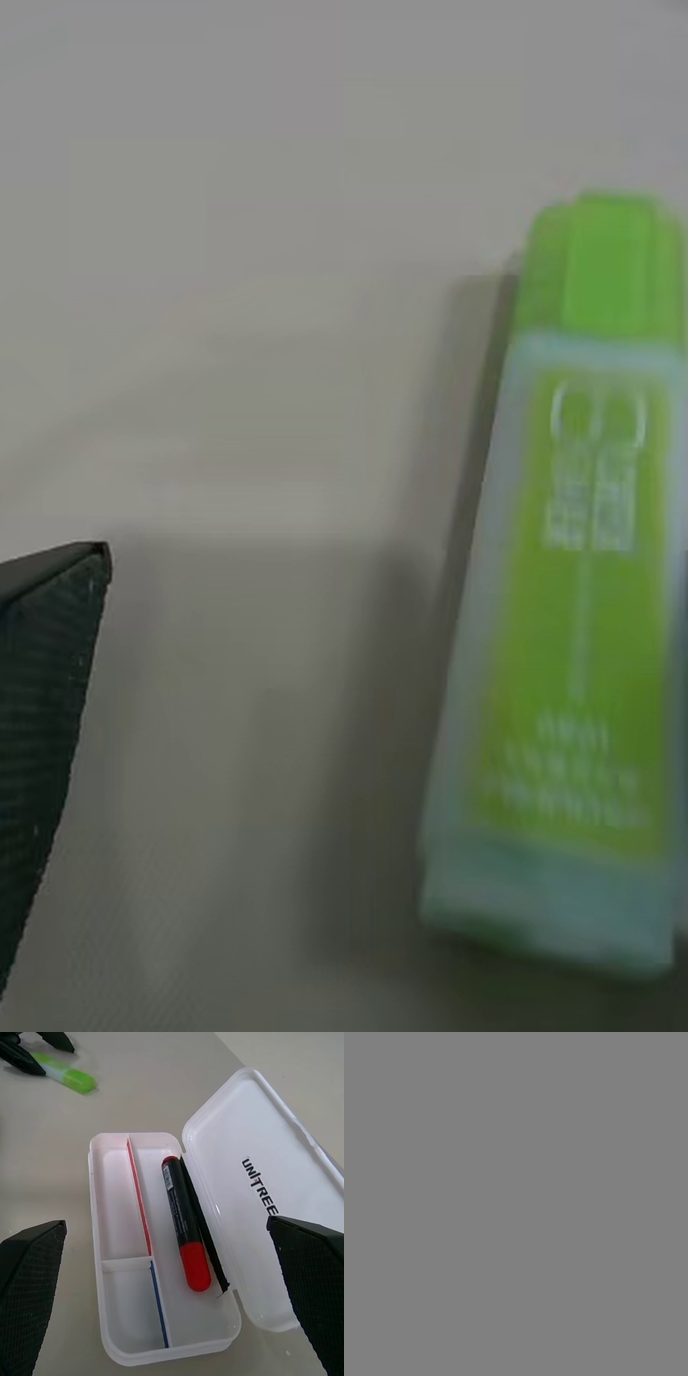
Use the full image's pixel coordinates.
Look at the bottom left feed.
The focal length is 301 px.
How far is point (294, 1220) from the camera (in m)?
0.09
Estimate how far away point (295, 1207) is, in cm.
17.2
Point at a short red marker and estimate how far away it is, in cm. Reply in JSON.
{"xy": [183, 1222], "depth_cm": 23.1}
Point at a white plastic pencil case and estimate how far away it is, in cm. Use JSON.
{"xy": [133, 1248], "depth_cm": 23.1}
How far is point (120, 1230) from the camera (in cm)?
24.1
